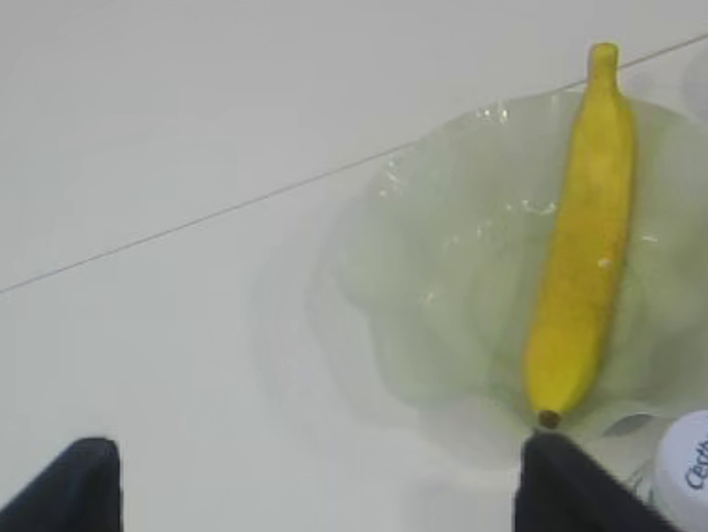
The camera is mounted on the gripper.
Would you say the spot at column 678, row 139 is behind the spot at column 442, row 68, depth-wise, from the camera's view? Return a boolean. false
Would you say the spot at column 274, row 291 is behind the spot at column 339, row 484, depth-wise, from the camera's view? Return a boolean. true
Distance of the spot at column 147, row 223 from the lens? 61.6 centimetres
How much distance lies between the spot at column 482, row 250 and the spot at column 285, row 313, point to point? 12.2 centimetres
For this image, determine the depth of the spot at column 482, row 250. 54.2 centimetres
how far away is the spot at column 285, row 313 from the camera in this shot 54.9 centimetres
